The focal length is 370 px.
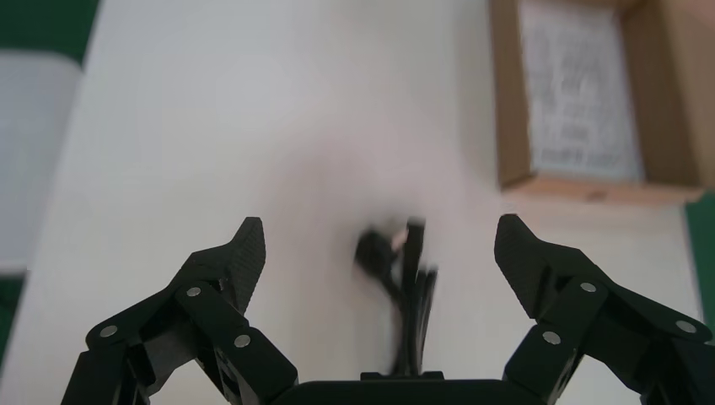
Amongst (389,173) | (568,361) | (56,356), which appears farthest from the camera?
(389,173)

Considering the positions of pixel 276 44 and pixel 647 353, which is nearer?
pixel 647 353

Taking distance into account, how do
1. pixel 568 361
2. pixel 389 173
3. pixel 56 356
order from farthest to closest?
pixel 389 173
pixel 56 356
pixel 568 361

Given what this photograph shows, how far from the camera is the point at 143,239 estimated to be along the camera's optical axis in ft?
0.871

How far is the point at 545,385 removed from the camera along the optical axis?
0.068 meters

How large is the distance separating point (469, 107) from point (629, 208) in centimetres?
20.3

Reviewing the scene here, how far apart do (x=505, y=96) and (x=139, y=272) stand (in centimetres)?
35.1

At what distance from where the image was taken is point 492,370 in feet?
0.997

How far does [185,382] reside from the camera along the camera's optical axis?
0.253m

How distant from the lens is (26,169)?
10.33 inches

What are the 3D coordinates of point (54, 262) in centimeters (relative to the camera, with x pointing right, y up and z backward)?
(-20.8, -3.8, -24.8)

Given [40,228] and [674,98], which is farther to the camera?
[674,98]

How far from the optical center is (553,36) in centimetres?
40.8

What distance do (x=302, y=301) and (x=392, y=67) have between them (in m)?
0.232

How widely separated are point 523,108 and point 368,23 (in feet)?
0.552

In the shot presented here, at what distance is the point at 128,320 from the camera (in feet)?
0.295

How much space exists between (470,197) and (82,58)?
0.342 m

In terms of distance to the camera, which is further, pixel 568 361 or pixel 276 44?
pixel 276 44

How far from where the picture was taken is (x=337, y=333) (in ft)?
0.930

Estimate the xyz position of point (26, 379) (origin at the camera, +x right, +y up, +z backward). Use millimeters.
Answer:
(-210, -109, -230)

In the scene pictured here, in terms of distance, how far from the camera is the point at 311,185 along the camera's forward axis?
0.306 metres

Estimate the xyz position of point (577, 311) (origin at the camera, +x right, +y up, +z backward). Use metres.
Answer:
(0.052, -0.025, -0.088)

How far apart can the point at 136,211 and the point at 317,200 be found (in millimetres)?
134
